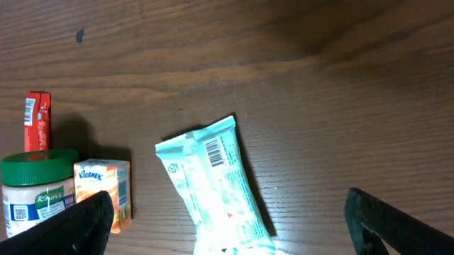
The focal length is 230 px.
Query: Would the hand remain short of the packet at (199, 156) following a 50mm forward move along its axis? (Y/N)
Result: Y.
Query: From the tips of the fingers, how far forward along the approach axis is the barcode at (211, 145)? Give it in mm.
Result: 116mm.
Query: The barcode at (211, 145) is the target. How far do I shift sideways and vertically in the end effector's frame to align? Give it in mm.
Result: 13mm left, 34mm down.
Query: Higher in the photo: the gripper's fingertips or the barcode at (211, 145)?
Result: The barcode at (211, 145).
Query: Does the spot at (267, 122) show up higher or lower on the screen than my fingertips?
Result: Higher.
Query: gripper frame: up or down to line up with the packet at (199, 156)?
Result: Down.
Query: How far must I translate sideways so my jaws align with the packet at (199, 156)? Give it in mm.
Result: 24mm left.
